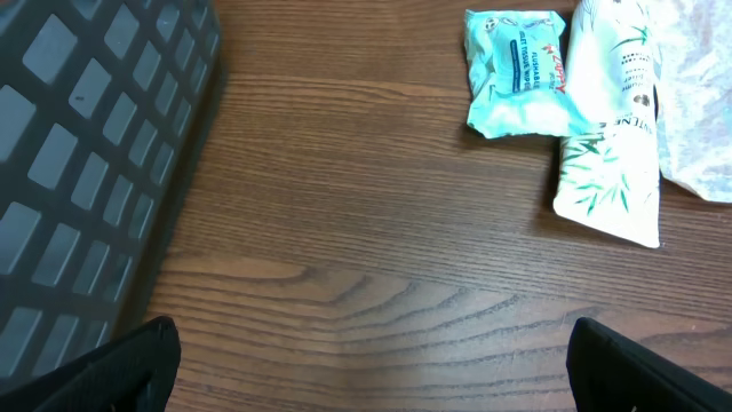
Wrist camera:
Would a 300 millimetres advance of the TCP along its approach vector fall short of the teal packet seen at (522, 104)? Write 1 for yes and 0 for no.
0
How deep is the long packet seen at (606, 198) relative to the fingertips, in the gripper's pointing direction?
approximately 134 millimetres
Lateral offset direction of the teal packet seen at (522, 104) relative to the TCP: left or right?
right
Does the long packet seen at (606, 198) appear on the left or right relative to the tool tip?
right
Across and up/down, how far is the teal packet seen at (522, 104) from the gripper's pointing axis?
right: 104 millimetres; up: 24 millimetres
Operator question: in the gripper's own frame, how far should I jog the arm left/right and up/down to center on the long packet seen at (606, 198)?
right: 146 millimetres; down: 22 millimetres
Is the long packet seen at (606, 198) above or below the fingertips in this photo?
above
